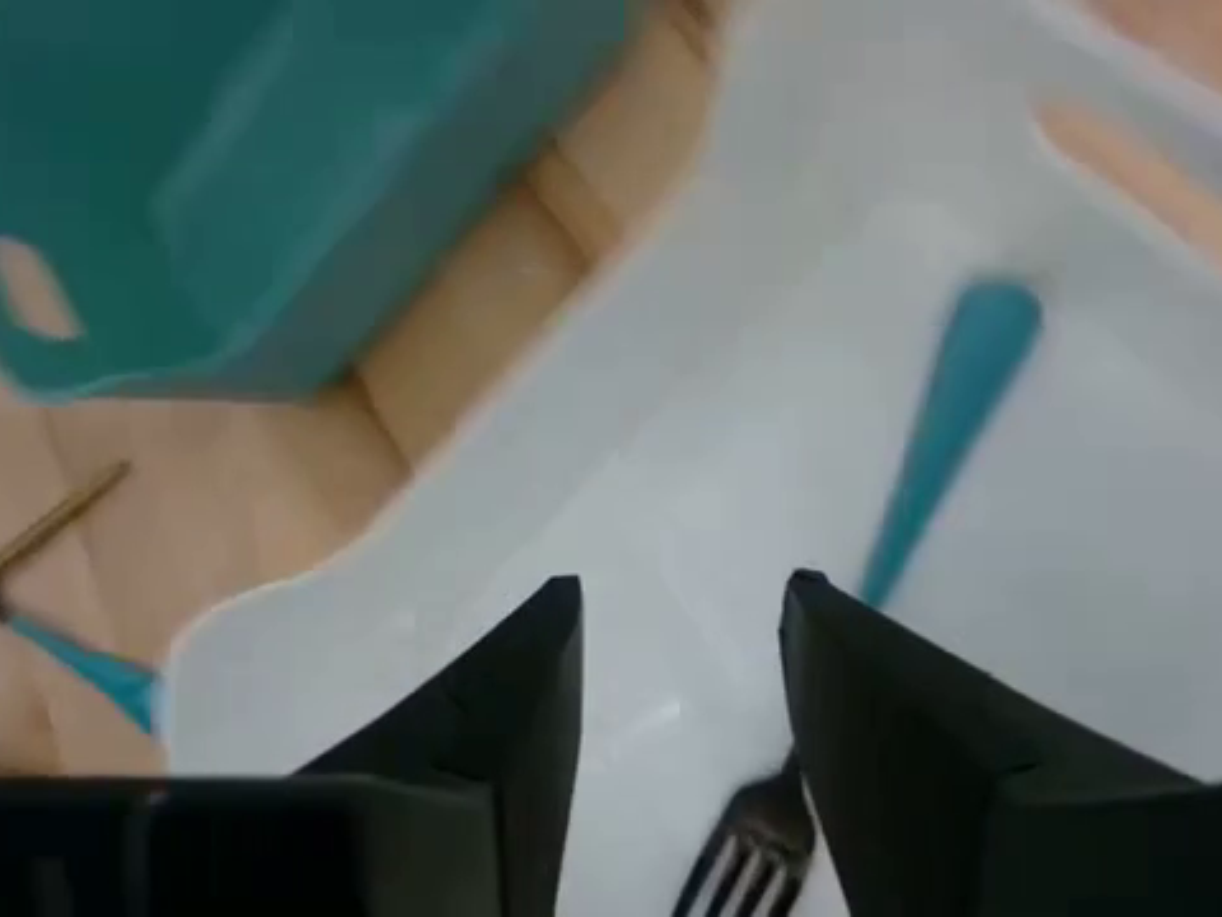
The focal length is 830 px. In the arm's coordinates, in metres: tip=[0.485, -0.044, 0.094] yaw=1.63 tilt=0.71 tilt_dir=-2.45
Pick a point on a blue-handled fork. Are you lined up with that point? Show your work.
Blue-handled fork: pixel (887, 574)
Going straight down, the gripper lands at: (838, 613)
Gap right in the image ≈ 0.012 m
Gap up in the image ≈ 0.008 m
Image right, in the arm's axes = (cos(yaw), sin(yaw)) = (cos(1.63), sin(1.63)) = (-0.059, 0.998)
Image up, in the arm's axes = (-sin(yaw), cos(yaw)) = (-0.998, -0.059)
Move = gap right * image right + gap up * image up = 0.012 * (-0.059, 0.998) + 0.008 * (-0.998, -0.059) = (-0.009, 0.012) m
Goal = tip + move = (0.485, -0.044) + (-0.009, 0.012) = (0.476, -0.032) m
Distance to move = sqrt((-0.009)^2 + 0.012^2) = 0.015 m
Lined up (within 0.02 m)? 0.015 < 0.02, so yes
